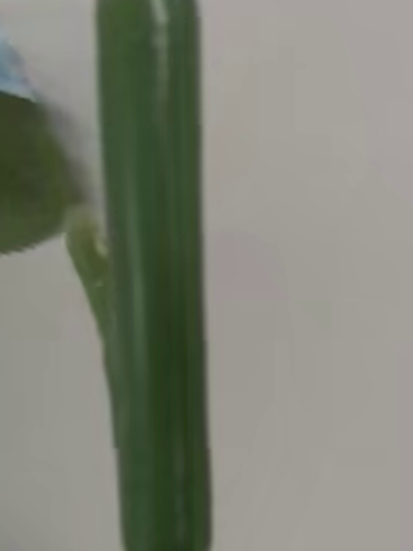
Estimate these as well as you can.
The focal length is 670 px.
What's the camera's distance to the spot at (312, 444)? Use centimeters. Round it. Answer in a sentence.
Looking through the camera, the spot at (312, 444) is about 24 cm away.

Camera-to-spot at (235, 346) range? Use centimeters. Round it. Answer in a sentence.
The spot at (235, 346) lies at roughly 27 cm from the camera.

For this image, is the spot at (108, 489) less than 10 cm away from the camera?
Nope.

Could you check which is nearer to the camera, the spot at (410, 401) or the spot at (36, 267)? Answer in a sentence.
Weighing the spot at (410, 401) against the spot at (36, 267) for camera distance, the nearer is the spot at (410, 401).

What depth does the camera see the spot at (16, 112) at? Use centimeters. Round it. Answer in a sentence.
The distance between the lens and the spot at (16, 112) is 29 cm.

